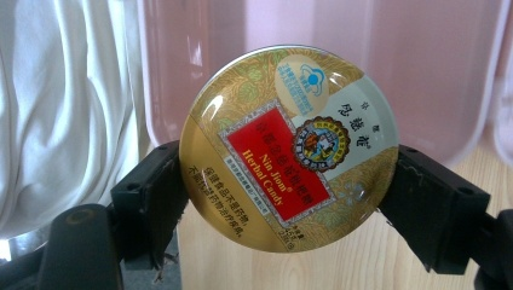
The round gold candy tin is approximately 6.4 centimetres in width.
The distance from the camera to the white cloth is 23.6 centimetres.
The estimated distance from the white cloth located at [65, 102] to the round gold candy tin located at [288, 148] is 24.5 centimetres.
